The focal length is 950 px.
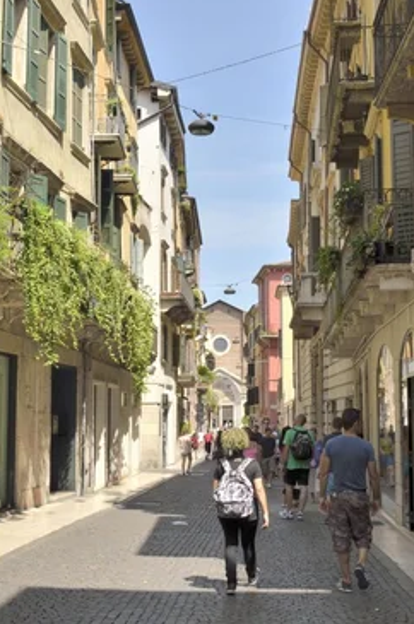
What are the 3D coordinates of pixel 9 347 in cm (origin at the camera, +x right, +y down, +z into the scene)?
(-351, 64, 1678)

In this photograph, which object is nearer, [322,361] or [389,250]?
[389,250]

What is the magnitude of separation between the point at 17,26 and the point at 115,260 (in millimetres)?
8353

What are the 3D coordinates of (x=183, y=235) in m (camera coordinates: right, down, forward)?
(-1.26, -4.17, 51.65)

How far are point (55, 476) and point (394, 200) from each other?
11175 mm

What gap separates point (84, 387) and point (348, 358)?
7252 millimetres

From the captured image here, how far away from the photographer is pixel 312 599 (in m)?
8.74

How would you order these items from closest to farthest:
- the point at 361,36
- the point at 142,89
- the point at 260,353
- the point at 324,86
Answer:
the point at 361,36, the point at 324,86, the point at 142,89, the point at 260,353

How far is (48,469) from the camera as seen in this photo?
19.6 m

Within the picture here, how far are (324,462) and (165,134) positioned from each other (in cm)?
3199

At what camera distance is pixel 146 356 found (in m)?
24.1

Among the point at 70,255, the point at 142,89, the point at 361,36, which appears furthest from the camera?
the point at 142,89

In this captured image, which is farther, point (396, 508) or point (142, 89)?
point (142, 89)

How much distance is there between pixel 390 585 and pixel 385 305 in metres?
7.43

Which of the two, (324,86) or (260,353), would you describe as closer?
(324,86)

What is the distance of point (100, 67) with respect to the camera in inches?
992

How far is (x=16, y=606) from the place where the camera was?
8331 millimetres

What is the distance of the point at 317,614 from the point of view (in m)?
8.05

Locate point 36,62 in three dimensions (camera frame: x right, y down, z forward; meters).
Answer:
(-3.36, -4.92, 18.67)

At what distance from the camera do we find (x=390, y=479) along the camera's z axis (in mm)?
16828

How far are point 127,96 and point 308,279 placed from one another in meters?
8.71

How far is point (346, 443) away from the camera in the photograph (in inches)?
367

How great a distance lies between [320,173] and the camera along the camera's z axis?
103 feet
